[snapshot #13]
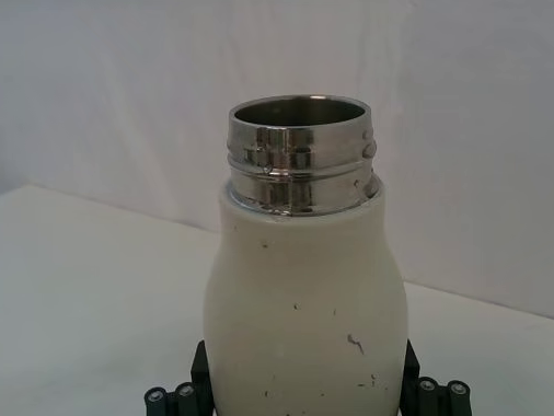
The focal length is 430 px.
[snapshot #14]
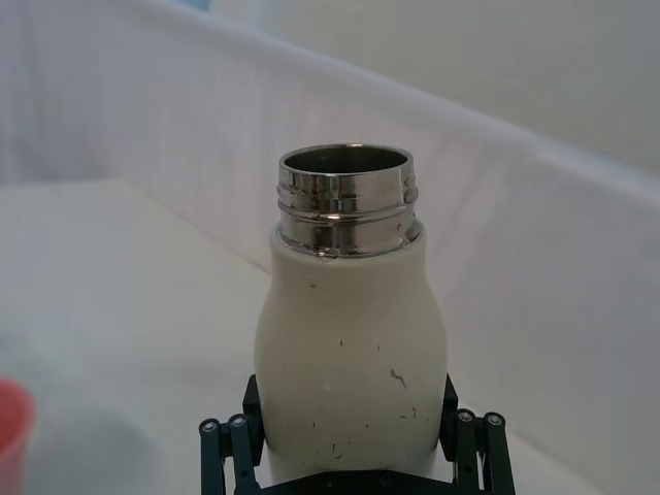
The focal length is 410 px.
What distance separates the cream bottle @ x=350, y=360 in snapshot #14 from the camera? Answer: Around 4.7 inches.
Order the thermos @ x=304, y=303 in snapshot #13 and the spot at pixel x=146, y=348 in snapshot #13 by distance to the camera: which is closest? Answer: Closer: the thermos @ x=304, y=303 in snapshot #13
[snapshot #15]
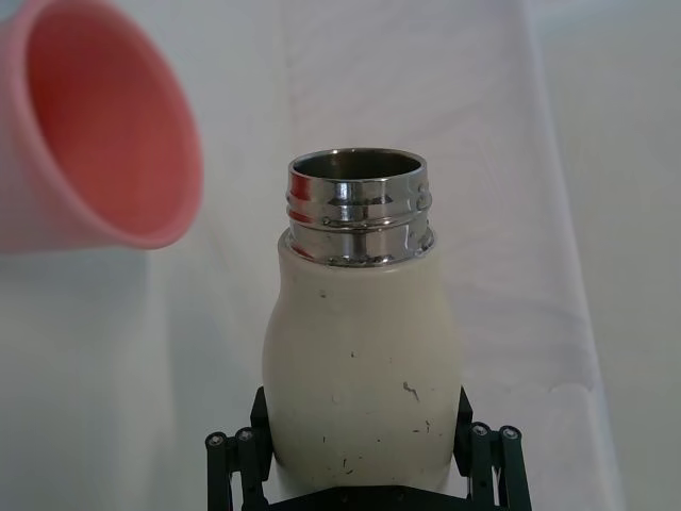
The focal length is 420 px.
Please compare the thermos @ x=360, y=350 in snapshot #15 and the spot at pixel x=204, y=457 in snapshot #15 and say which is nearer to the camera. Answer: The thermos @ x=360, y=350 in snapshot #15 is in front.
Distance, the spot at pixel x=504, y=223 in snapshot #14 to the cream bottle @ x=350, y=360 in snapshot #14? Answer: About 13.5 inches apart.
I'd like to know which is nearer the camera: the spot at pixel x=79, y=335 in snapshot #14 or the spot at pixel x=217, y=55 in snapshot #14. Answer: The spot at pixel x=79, y=335 in snapshot #14.
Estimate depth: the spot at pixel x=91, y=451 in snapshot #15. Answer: 7.2 inches from the camera.
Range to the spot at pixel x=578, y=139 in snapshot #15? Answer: Around 21.7 inches.
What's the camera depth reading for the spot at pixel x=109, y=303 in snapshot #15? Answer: I'd say 8.2 inches.
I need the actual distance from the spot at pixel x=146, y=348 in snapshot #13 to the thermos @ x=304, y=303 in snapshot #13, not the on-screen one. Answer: It comes to 11.1 inches.
